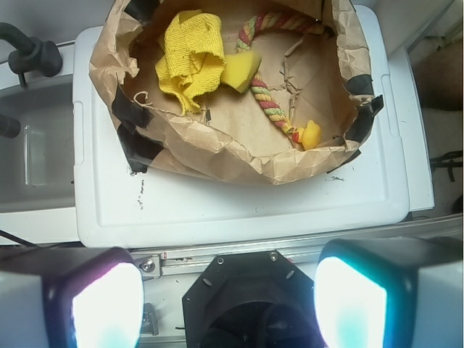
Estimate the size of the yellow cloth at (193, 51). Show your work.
True span ≈ 9.9 cm
Edge pixels: (179, 101), (205, 14)
Span in the image = √((205 − 179)² + (101 − 14)²) = 91 px
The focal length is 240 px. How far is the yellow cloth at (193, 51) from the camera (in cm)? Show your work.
Depth = focal length × true span ÷ span in the image = 240 × 9.9 ÷ 91 = 26.1 cm
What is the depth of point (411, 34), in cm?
25.0
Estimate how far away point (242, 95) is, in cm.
29.9
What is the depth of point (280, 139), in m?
0.293
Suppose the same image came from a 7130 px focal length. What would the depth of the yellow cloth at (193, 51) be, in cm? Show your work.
Depth = focal length × true span ÷ span in the image = 7130 × 9.9 ÷ 91 = 775.7 cm
